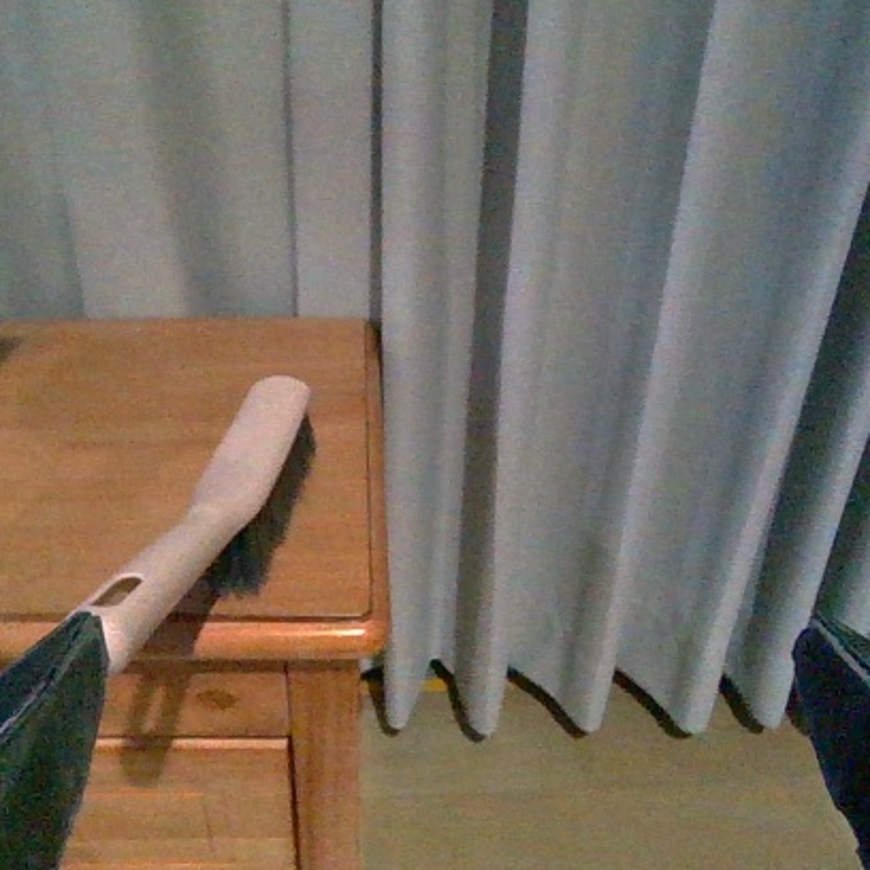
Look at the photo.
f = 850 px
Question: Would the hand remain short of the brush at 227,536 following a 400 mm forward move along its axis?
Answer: No.

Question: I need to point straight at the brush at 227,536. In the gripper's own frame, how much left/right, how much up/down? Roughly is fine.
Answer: Left: 77 mm, down: 159 mm.

